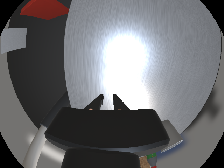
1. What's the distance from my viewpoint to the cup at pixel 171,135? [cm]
14.4 cm
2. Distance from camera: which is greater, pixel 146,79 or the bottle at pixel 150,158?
the bottle at pixel 150,158
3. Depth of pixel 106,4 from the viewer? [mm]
82 mm
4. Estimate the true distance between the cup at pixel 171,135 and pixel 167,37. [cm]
26.9 cm
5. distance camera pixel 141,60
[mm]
128 mm
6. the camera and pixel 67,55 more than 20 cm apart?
no
